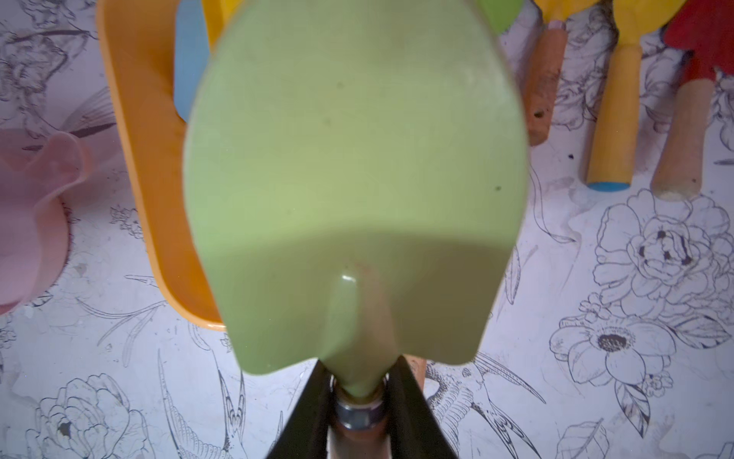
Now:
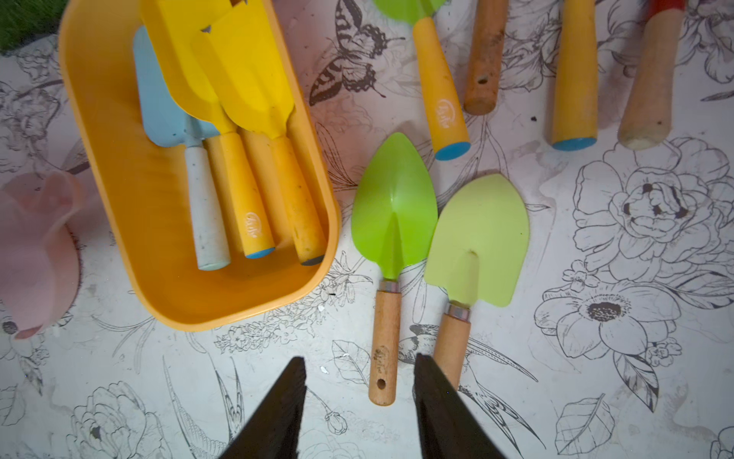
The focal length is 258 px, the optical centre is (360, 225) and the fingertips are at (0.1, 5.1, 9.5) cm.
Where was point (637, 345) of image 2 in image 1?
[636, 376]
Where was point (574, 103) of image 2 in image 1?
[615, 150]
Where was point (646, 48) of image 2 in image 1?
[680, 110]
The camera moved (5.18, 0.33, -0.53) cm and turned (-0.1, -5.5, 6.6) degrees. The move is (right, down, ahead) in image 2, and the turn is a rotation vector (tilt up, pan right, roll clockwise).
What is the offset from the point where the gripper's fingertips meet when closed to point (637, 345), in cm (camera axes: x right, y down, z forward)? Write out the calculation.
Match in image 1: (636, 376)
Lens distortion: small
Corrected for the turn = (636, 376) rotated by (0.1, 5.5, -6.6) degrees = (714, 356)
Parallax in x = 714 − 637 = 77 px
Pixels from centre = 714 − 360 = 354 px
Depth = (focal length × move right − pixels from centre × move ahead) / parallax = (258 × 5.18 − 354 × (-0.53)) / 77 = (1336.44 − (-187.62)) / 77 = 1524.06 / 77 = 19.8 cm
Right of the camera ≈ 21.3 cm
Down from the camera ≈ 8.7 cm
From the fingertips = (right, down, depth) − fingertips = (21.3, 8.7, 19.8) − (0.1, 5.1, 9.5) = (21.2, 3.6, 10.3) cm
Would the fingertips close on that exact spot? no
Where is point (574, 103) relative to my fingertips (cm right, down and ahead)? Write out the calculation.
Match in image 1: (615, 150)
Lens distortion: small
Corrected for the turn = (615, 150) rotated by (0.1, 5.5, -6.6) degrees = (657, 108)
Parallax in x = 657 − 574 = 83 px
Pixels from centre = 657 − 360 = 297 px
Depth = (focal length × move right − pixels from centre × move ahead) / parallax = (258 × 5.18 − 297 × (-0.53)) / 83 = (1336.44 − (-157.41)) / 83 = 1493.85 / 83 = 18.0 cm
Right of the camera ≈ 14.9 cm
Down from the camera ≈ -7.9 cm
From the fingertips = (right, down, depth) − fingertips = (14.9, -7.9, 18.0) − (0.1, 5.1, 9.5) = (14.8, -13.0, 8.5) cm
Would the fingertips close on that exact spot? no
